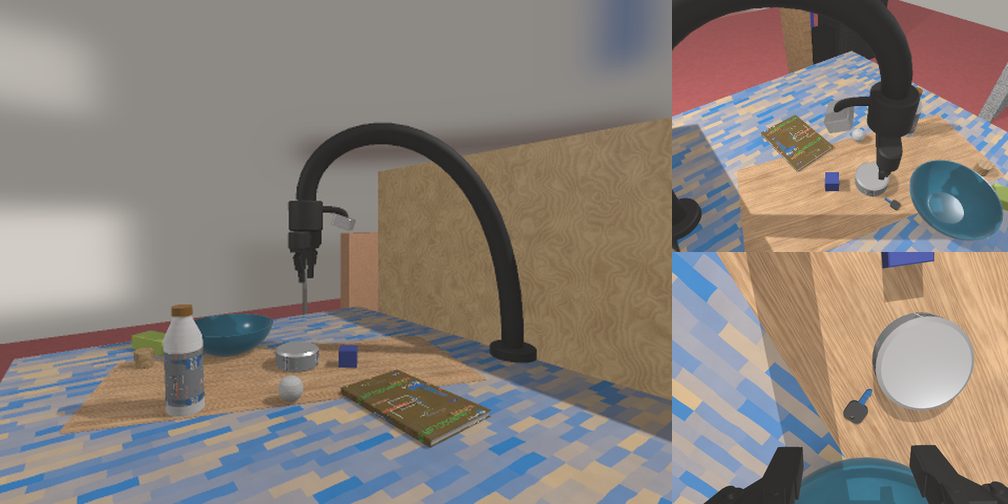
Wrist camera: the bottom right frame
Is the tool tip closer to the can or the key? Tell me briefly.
I'd say the can.
